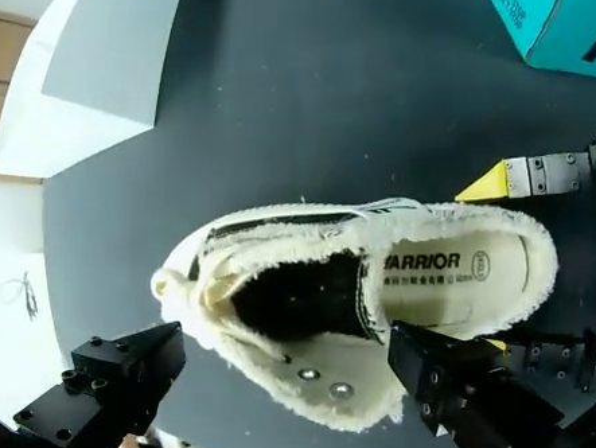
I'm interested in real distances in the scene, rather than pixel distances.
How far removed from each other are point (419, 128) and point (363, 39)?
0.289ft

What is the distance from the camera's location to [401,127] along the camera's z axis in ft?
0.591

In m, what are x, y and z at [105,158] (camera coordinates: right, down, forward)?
(-0.253, -0.089, 0.306)

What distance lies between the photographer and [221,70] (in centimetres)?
23.7

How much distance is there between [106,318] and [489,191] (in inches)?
16.76

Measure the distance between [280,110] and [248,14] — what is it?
0.131 metres

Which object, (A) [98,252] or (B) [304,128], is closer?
(B) [304,128]

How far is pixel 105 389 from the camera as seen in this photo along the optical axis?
5.3 cm

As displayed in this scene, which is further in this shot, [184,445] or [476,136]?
[184,445]

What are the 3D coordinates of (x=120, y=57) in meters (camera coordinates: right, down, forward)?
(-0.178, -0.172, 0.209)

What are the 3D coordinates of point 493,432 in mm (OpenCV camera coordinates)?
(46, 48, 40)

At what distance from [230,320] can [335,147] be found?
0.136 metres

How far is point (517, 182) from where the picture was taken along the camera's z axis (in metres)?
0.109

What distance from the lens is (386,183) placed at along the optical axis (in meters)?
0.184

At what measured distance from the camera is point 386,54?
7.20 inches

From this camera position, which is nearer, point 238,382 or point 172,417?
point 238,382

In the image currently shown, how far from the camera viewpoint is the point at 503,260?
130mm

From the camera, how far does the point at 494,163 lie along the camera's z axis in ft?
0.512

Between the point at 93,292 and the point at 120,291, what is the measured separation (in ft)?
0.266

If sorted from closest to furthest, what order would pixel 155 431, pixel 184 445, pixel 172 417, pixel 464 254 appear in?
pixel 464 254, pixel 172 417, pixel 184 445, pixel 155 431

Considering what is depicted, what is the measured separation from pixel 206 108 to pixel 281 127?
0.085 metres

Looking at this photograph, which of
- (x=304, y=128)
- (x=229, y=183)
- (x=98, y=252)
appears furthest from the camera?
(x=98, y=252)

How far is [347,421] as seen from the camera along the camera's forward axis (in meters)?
0.088
